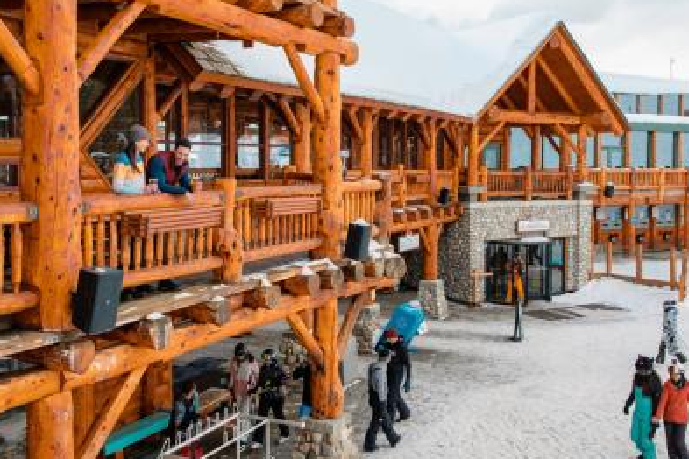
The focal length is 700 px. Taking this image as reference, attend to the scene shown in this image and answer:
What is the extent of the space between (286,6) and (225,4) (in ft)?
4.16

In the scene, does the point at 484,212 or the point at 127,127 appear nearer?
the point at 127,127

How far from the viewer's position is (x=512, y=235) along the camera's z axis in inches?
920

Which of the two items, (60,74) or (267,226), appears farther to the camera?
(267,226)

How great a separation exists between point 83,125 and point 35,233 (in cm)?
496

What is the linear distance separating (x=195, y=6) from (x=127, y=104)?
161 inches

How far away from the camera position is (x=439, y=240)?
23.1 m

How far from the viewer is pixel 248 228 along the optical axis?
8.17 metres

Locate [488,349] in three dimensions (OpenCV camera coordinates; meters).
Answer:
(3.66, 3.04, 17.68)

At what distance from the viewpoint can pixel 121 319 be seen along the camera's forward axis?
6197 millimetres

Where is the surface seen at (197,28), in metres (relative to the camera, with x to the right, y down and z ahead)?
(-2.06, -2.82, 9.71)

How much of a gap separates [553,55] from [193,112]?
48.9 ft

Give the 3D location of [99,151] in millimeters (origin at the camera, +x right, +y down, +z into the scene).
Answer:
(-3677, -1181, 10566)

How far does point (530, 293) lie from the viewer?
77.0 feet

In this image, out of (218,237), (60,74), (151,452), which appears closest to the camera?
(60,74)

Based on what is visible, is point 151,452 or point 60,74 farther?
point 151,452

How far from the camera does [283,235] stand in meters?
9.07

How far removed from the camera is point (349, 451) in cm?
1071

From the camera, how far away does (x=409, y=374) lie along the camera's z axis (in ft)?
45.0

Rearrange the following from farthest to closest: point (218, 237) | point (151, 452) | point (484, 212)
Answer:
point (484, 212) > point (151, 452) > point (218, 237)

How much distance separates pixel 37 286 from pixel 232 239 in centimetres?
243

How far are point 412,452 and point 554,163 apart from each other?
2544 centimetres

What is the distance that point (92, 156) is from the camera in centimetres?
1038
